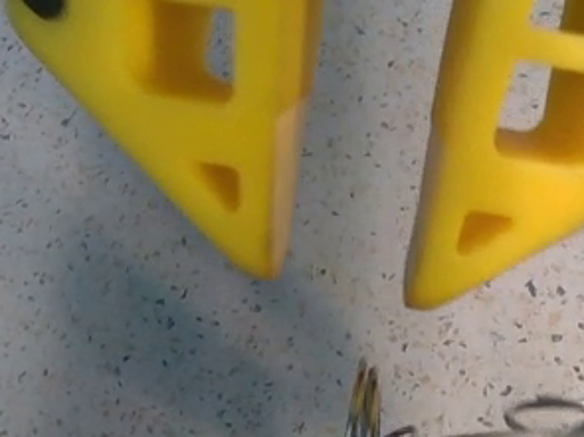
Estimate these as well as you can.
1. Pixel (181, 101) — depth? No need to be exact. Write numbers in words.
Seven centimetres
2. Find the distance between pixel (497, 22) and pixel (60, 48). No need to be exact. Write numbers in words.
Four centimetres
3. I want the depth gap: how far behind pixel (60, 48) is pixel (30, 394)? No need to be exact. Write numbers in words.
Twenty-three centimetres
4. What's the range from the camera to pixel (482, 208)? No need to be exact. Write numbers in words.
Seven centimetres
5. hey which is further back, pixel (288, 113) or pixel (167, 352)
Pixel (167, 352)
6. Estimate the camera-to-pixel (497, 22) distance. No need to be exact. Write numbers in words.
Six centimetres
